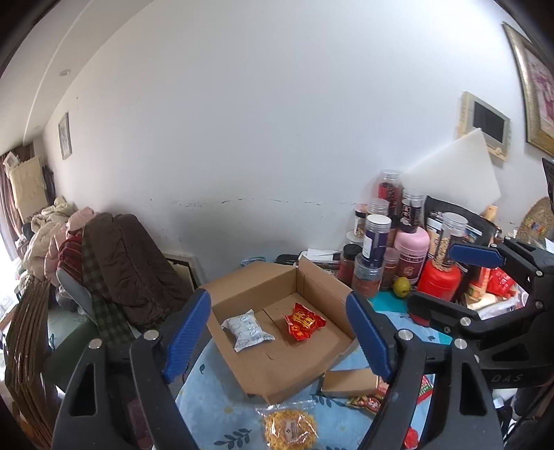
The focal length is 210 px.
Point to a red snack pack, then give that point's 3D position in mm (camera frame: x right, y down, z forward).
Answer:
(304, 321), at (61, 192, 437)

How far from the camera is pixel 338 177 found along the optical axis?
60.5cm

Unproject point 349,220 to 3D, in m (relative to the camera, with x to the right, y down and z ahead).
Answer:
(0.235, -0.042, 0.654)

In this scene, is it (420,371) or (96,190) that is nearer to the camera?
(420,371)

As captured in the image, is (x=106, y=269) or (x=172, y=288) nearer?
(x=106, y=269)

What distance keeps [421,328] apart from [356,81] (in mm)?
674

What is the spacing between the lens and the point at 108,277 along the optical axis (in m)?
0.56

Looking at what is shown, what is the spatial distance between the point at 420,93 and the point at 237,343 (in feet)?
2.59

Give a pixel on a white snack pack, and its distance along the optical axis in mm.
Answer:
(247, 329), 411 mm

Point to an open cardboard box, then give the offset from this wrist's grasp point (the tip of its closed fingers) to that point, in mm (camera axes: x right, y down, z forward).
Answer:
[305, 367], offset (59, 235, 236)

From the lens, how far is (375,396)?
0.26 meters

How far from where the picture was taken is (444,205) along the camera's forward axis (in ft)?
1.45

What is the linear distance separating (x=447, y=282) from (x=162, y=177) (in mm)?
1047

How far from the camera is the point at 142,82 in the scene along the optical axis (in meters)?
0.62

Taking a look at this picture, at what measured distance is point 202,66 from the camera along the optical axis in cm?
54.1

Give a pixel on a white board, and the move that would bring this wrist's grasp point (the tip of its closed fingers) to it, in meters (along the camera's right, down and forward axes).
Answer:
(450, 173), offset (0.514, -0.212, 0.320)

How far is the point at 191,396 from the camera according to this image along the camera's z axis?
0.965 ft

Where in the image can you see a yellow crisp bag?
(290, 429)

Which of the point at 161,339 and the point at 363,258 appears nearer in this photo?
the point at 161,339

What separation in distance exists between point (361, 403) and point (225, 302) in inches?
13.79

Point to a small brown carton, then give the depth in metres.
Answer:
[350, 381], 0.287 metres

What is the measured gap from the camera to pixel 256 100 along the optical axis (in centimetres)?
56.4

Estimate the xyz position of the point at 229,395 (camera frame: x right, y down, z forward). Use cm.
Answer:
(-8.7, 30.5, 30.8)
